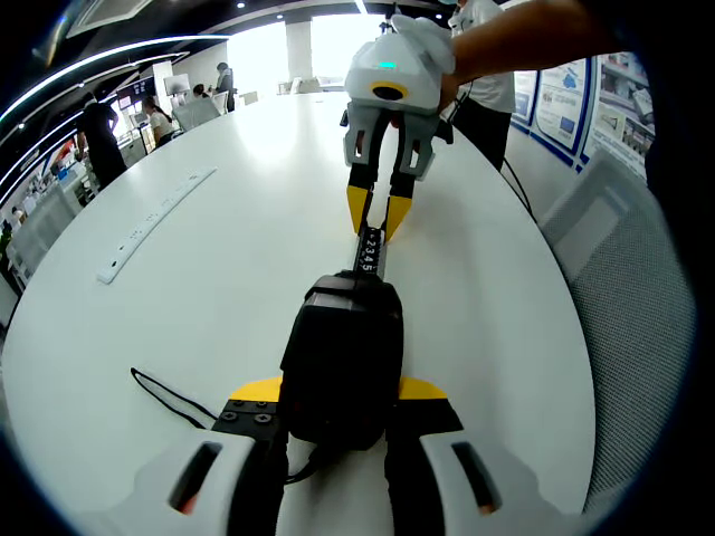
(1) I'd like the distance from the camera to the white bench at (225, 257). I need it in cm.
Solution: 21.8
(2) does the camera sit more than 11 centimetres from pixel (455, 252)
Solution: yes
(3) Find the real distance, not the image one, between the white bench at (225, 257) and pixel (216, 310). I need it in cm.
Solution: 6.5
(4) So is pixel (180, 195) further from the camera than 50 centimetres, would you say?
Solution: no
